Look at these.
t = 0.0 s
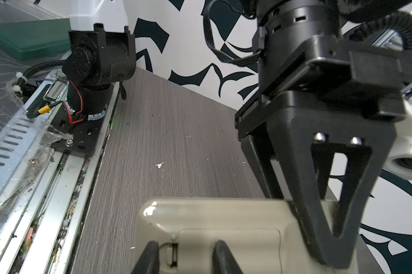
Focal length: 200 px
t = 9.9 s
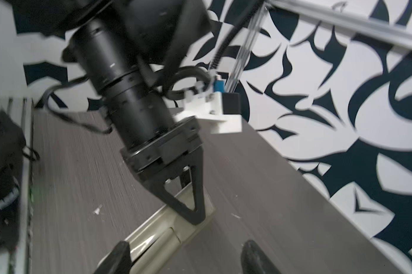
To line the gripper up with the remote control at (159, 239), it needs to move 26 millimeters left.
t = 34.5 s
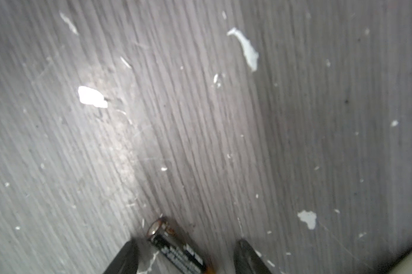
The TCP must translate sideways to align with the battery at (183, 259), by 1 millimeter left.
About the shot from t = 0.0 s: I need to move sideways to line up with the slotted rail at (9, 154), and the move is 230 millimeters left.
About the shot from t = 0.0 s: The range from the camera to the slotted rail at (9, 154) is 259 millimeters.
